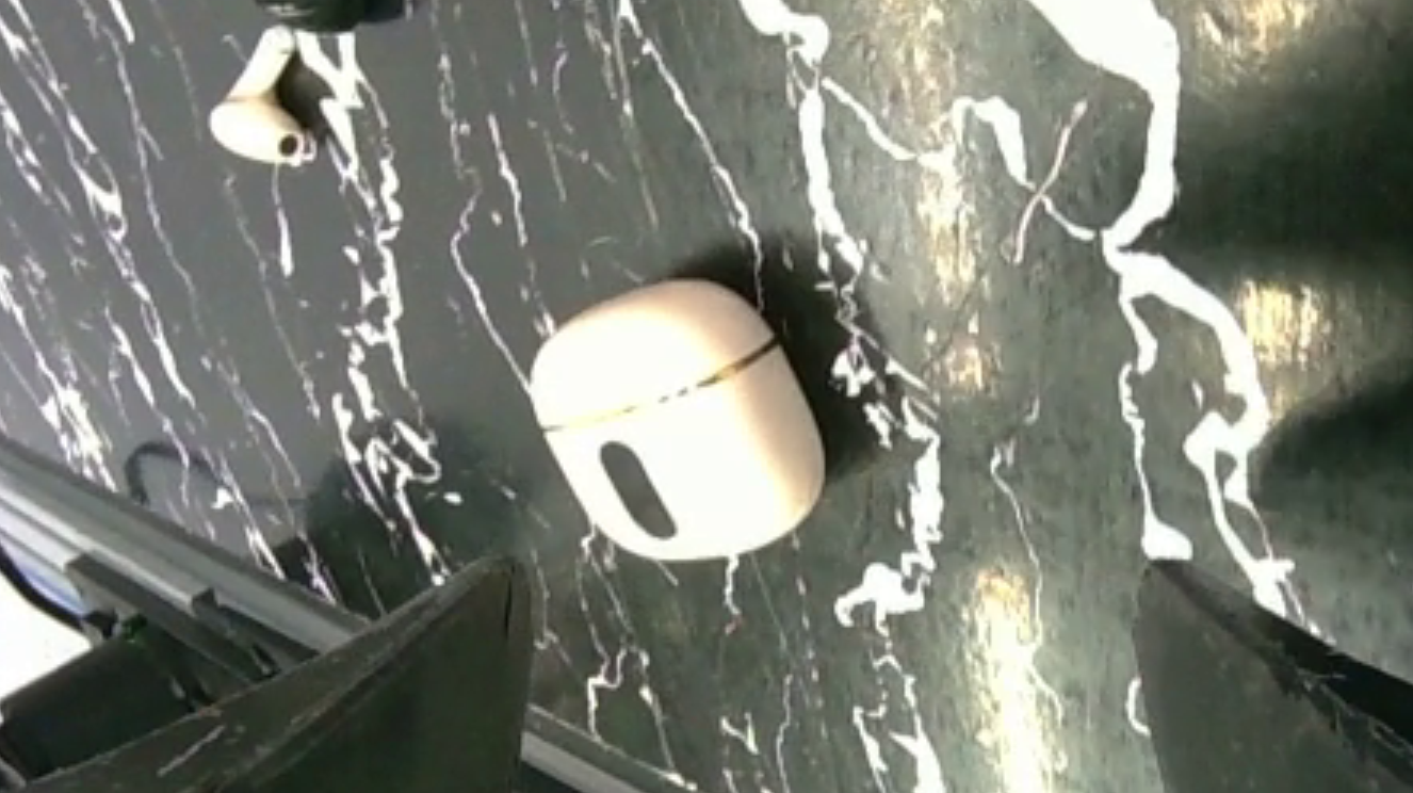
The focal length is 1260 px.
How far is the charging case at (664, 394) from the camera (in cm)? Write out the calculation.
Real size ~ 4.4 cm
Endpoints: (617, 299), (743, 551)
Size in pixels = sqrt((743 - 617)**2 + (551 - 299)**2) = 282 px
Distance from the camera = focal length * real size / size in pixels = 1260 * 4.4 / 282 = 19.7 cm
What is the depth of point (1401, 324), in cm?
13.3
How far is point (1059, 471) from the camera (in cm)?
17.4
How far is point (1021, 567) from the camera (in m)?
0.187
